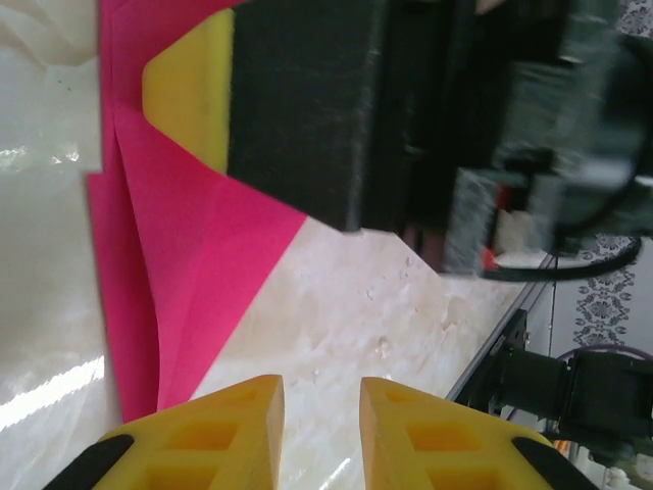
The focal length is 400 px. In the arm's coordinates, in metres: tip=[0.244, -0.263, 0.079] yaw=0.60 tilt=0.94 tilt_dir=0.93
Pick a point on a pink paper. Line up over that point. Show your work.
Pink paper: pixel (189, 240)
Where the gripper would land: (167, 328)
Gap right in the image ≈ 0.011 m
Gap up in the image ≈ 0.028 m
Image right, in the arm's axes = (cos(yaw), sin(yaw)) = (cos(0.60), sin(0.60)) = (0.825, 0.565)
Image up, in the arm's axes = (-sin(yaw), cos(yaw)) = (-0.565, 0.825)
Move = gap right · image right + gap up · image up = 0.011 · (0.825, 0.565) + 0.028 · (-0.565, 0.825) = (-0.007, 0.029) m
Target = tip + move = (0.244, -0.263) + (-0.007, 0.029) = (0.237, -0.234) m
Length of the move = √((-0.007)² + 0.029²) = 0.030 m
Lined up already (within 0.02 m)? 0.030 ≥ 0.02, so no
